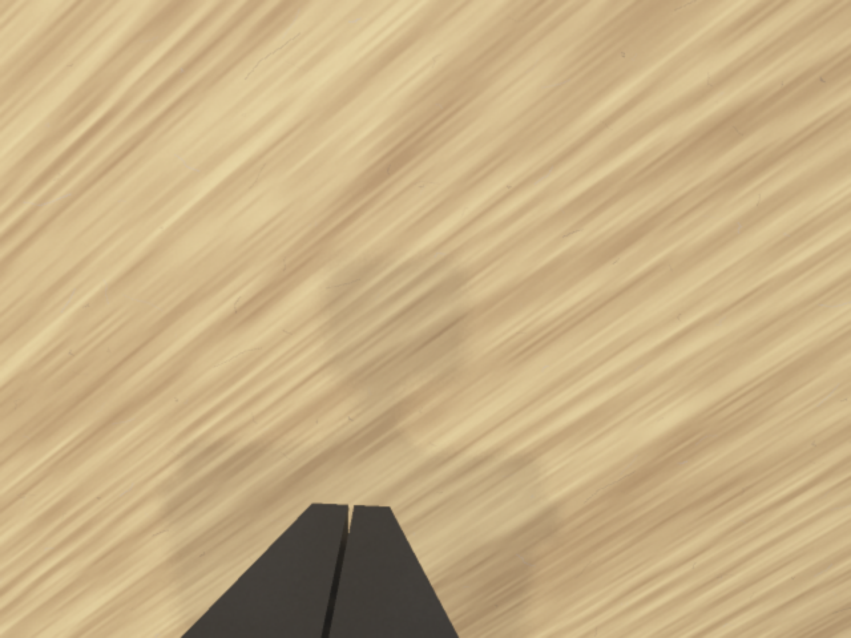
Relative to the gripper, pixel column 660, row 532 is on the right.
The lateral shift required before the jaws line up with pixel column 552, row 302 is 5 cm right.
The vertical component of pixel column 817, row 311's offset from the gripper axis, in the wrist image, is 1 cm up.
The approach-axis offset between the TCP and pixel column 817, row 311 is 10 cm.
